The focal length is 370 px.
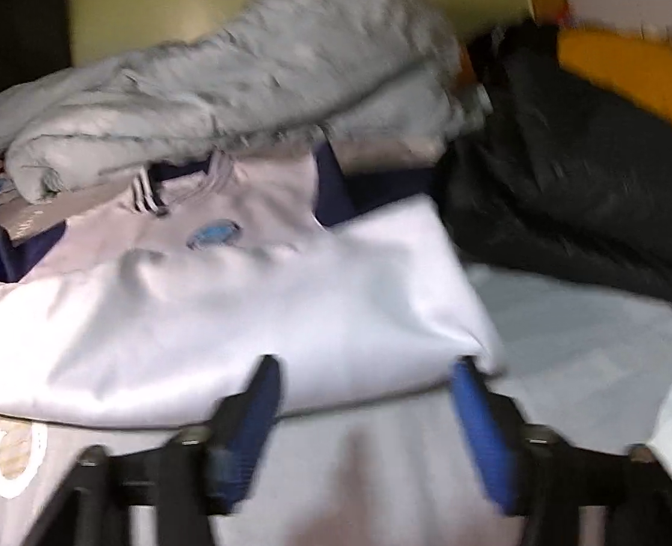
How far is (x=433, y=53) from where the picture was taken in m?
0.559

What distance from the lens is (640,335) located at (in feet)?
0.602

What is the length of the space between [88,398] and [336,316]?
0.173 m

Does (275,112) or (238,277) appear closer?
(238,277)

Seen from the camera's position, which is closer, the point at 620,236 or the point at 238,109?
the point at 620,236

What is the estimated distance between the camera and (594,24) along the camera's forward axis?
63.3 centimetres

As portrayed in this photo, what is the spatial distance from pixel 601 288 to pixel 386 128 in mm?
471

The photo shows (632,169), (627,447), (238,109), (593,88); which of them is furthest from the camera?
(238,109)

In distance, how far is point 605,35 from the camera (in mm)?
446

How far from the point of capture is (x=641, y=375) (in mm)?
161

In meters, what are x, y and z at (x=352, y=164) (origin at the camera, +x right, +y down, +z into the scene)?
(0.022, -0.156, 0.512)

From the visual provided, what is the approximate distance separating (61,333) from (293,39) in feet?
1.932

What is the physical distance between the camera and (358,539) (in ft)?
0.422

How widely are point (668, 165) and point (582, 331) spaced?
149 millimetres

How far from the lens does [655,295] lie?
0.629 ft

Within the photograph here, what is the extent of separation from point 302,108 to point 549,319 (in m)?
0.524

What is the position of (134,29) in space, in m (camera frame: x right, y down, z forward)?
(-0.614, -0.704, 0.780)

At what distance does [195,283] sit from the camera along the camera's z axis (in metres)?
0.262

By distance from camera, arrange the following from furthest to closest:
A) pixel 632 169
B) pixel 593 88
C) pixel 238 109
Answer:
pixel 238 109
pixel 593 88
pixel 632 169

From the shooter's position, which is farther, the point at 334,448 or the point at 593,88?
the point at 593,88

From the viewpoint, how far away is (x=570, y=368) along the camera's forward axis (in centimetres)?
18.2

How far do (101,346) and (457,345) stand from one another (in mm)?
230

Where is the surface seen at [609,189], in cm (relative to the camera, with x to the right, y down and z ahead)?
(17.4, -5.3, 18.3)
